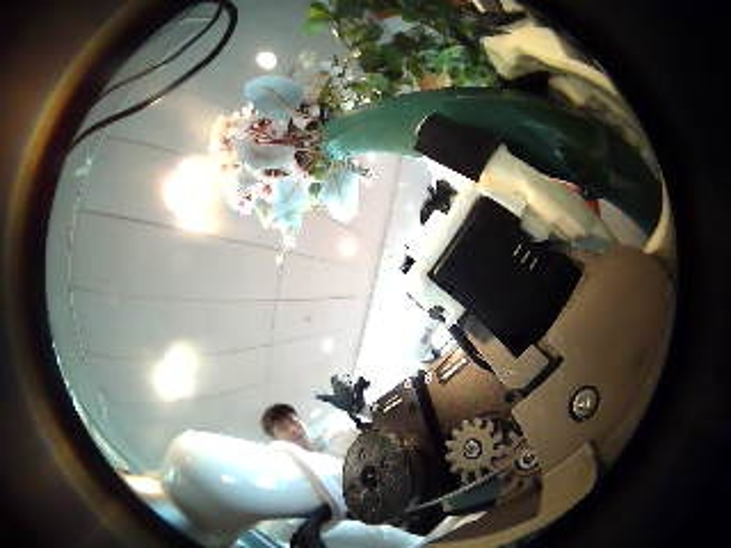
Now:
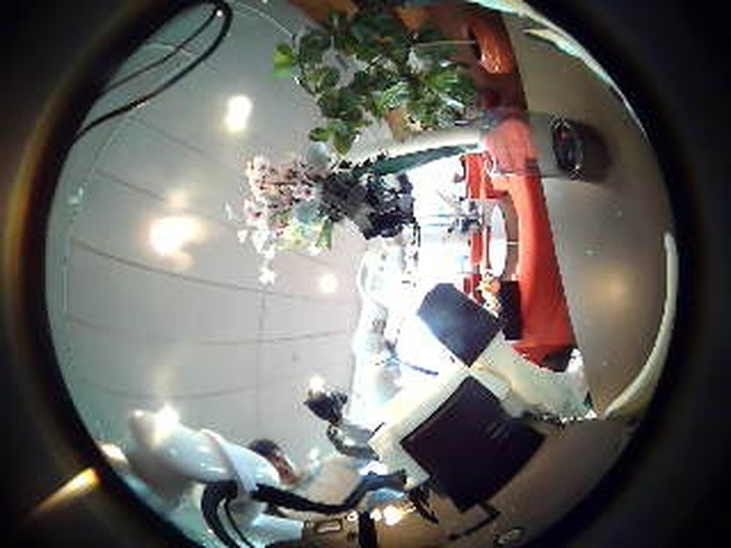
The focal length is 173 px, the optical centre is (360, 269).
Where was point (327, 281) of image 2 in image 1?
[345, 244]
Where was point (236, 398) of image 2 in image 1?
[248, 358]
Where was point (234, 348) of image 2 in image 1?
[248, 308]
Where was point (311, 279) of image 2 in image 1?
[326, 240]
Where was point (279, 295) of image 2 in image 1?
[293, 255]
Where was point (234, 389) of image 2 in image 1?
[246, 349]
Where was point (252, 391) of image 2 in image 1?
[264, 351]
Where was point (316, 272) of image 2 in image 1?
[332, 234]
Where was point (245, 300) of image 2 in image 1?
[262, 259]
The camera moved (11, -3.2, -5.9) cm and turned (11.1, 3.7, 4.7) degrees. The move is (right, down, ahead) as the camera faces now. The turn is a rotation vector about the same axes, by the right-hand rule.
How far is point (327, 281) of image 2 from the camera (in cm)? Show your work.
Same point in image 1: (345, 244)
Lens distortion: small
Without the rotation = (345, 244) rotated by (-11.1, -3.7, -4.7) degrees = (333, 279)
Disparity in x = 333 - 327 = 6 px, too small to triangulate
Estimated depth ≈ 304.6 cm
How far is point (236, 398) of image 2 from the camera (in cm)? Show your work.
Same point in image 1: (248, 358)
Lens distortion: too large to triangulate
Estimated depth ≈ 139.7 cm
